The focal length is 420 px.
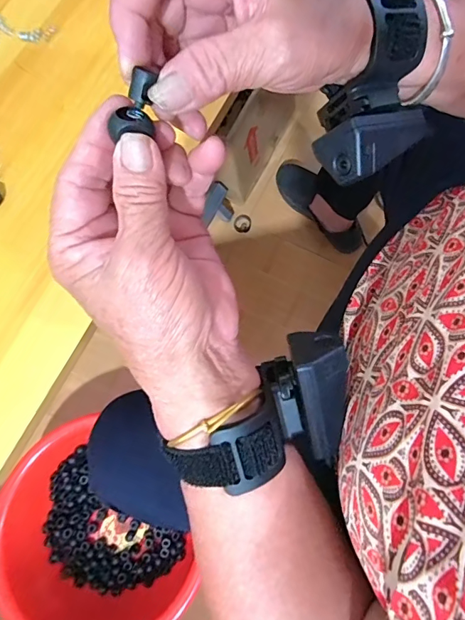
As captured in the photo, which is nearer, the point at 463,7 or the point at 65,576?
the point at 463,7

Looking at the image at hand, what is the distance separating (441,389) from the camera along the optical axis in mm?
164

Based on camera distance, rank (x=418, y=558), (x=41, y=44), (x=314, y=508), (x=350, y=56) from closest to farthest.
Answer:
(x=418, y=558) → (x=350, y=56) → (x=314, y=508) → (x=41, y=44)

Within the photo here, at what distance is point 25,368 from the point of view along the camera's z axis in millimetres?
359

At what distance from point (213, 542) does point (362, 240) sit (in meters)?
0.677

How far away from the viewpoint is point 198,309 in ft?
0.594

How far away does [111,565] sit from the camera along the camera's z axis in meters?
0.772

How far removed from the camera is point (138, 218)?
0.564ft

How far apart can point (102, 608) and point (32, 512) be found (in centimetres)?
19.2

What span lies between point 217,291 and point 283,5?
123mm

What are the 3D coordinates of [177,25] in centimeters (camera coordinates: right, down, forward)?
(-2.0, -12.1, 17.2)

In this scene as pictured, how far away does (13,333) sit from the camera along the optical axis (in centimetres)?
36.3

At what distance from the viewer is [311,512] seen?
226 millimetres

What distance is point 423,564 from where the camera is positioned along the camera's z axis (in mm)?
144

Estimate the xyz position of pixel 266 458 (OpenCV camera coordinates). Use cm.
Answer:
(2.0, 6.6, 19.8)

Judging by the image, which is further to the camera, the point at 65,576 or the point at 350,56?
the point at 65,576

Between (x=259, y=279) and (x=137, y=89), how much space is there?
0.680 metres

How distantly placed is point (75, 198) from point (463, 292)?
0.175 m

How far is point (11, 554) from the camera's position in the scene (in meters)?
0.740

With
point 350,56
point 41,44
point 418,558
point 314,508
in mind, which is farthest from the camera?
point 41,44

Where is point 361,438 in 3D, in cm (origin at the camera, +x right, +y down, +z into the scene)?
(6.6, 6.1, 20.1)

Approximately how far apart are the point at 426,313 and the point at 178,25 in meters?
0.172

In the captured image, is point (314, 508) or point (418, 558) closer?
point (418, 558)
